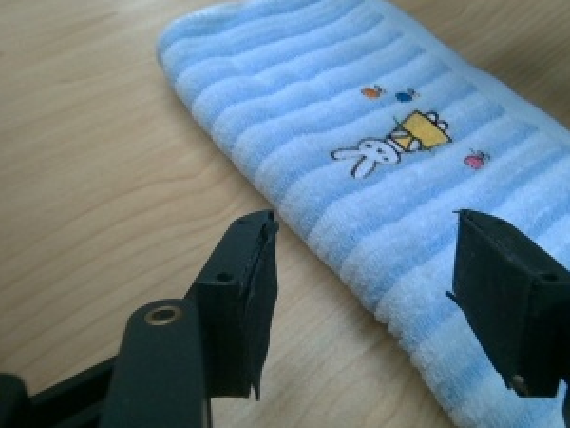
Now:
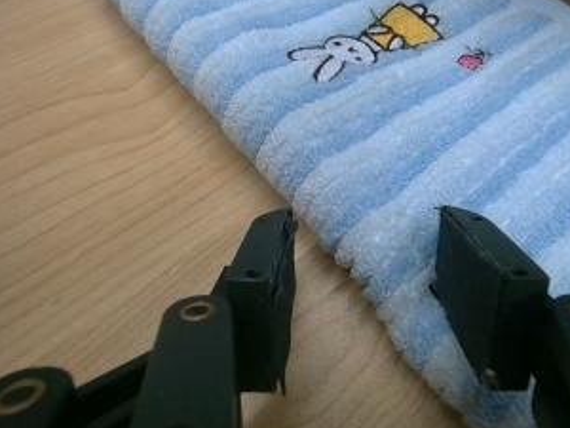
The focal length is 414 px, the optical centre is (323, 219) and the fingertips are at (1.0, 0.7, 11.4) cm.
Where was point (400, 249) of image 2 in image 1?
[424, 307]
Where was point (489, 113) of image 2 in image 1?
[490, 208]
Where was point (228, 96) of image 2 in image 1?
[285, 188]
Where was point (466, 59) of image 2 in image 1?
[471, 160]
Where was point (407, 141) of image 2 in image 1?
[429, 226]
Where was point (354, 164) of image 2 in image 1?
[387, 240]
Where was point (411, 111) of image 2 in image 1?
[429, 203]
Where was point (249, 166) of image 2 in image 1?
[300, 243]
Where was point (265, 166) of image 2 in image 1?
[315, 244]
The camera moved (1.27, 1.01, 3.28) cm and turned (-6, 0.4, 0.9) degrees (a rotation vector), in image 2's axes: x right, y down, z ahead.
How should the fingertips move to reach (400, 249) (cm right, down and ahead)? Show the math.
Same point in image 1: (424, 307)
Lens distortion: small
Corrected for the turn = (424, 307) rotated by (6, -0.4, -0.9) degrees = (420, 261)
Disparity in x = 420 - 400 = 20 px
Pixels from centre = 420 - 323 = 97 px
Depth = (focal length · move right - pixels from centre · move ahead) / disparity = (414 · 1.27 - 97 · 3.28) / 20 = (525.78 - 318.16) / 20 = 207.62 / 20 = 10.4 cm
Right of the camera = (x - centre x) · depth / focal length = (400 - 323) · 10.4 / 414 = 1.9 cm
Down from the camera = (y - centre y) · depth / focal length = (249 - 219) · 10.4 / 414 = 0.8 cm
From the fingertips = (right, down, depth) - fingertips = (1.9, 0.8, 10.4) - (1.0, 0.7, 11.4) = (0.9, 0.1, -1.0) cm
Would the fingertips close on that exact spot? yes
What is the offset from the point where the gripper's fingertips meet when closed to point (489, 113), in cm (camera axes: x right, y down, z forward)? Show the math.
Same point in image 1: (490, 208)
Lens distortion: small
Corrected for the turn = (490, 208) rotated by (6, -0.4, -0.9) degrees = (488, 162)
Disparity in y = 162 - 113 = 49 px
Pixels from centre = 162 - 219 = -57 px
Depth = (focal length · move down - pixels from centre · move ahead) / disparity = (414 · 1.01 - (-57) · 3.28) / 49 = (418.14 - (-186.96)) / 49 = 605.1 / 49 = 12.3 cm
Right of the camera = (x - centre x) · depth / focal length = (489 - 323) · 12.3 / 414 = 4.9 cm
Down from the camera = (y - centre y) · depth / focal length = (113 - 219) · 12.3 / 414 = -3.1 cm
From the fingertips = (right, down, depth) - fingertips = (4.9, -3.1, 12.3) - (1.0, 0.7, 11.4) = (3.9, -3.8, 0.9) cm
Would the fingertips close on that exact spot? no
